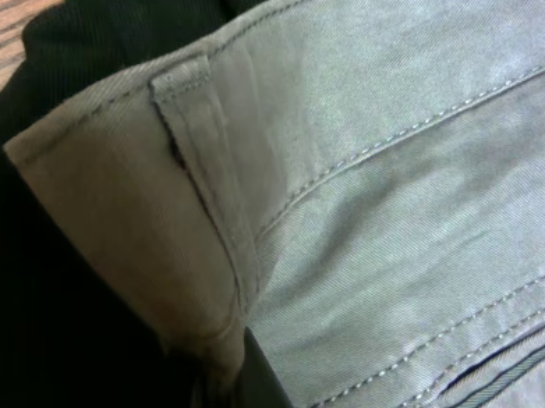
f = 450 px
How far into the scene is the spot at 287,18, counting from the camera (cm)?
Around 9.6 cm.
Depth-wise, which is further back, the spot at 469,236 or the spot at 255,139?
The spot at 469,236 is more distant.
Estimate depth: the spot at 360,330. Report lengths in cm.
Looks like 10.8 cm.
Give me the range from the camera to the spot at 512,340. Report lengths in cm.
Its depth is about 12.2 cm.
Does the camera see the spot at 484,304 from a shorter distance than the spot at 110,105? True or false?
False
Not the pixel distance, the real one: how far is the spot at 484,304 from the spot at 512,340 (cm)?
Approximately 1.2 cm.
